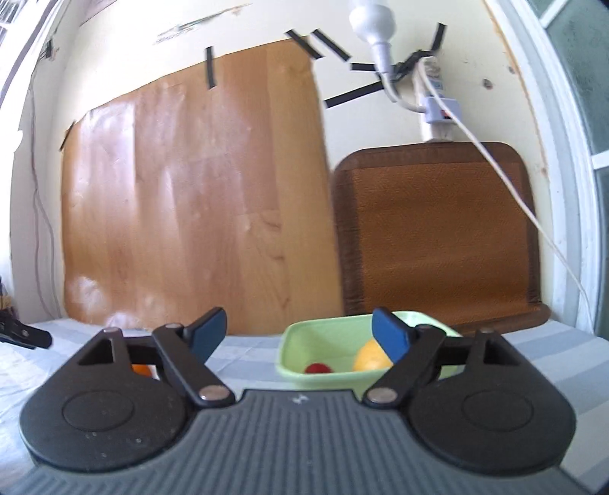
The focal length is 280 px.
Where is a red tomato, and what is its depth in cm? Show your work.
Position in the image: (317, 368)
Edge pixels: (305, 368), (330, 367)
Size in the image = sqrt((330 - 305)^2 + (368 - 367)^2) = 25 px
Physical size ≈ 2.3 cm
Distance = focal length * physical size / size in the image = 280 * 2.3 / 25 = 25.8 cm
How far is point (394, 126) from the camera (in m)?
0.440
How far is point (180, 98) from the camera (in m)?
0.514
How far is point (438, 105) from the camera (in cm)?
35.9
